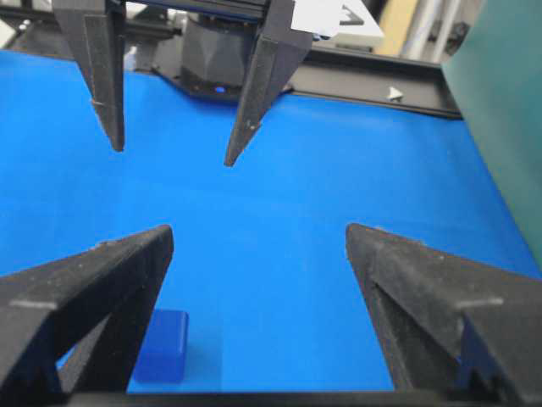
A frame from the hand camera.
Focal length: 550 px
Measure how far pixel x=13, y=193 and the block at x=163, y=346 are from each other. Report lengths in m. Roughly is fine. 0.26 m
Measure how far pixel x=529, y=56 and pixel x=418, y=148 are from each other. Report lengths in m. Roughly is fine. 0.18 m
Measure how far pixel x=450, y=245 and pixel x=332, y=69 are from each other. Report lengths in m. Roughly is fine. 0.39 m
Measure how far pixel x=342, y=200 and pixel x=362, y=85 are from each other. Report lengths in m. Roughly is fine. 0.29 m
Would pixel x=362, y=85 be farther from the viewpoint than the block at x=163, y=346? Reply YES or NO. YES
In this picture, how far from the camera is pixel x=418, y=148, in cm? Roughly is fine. 75 cm
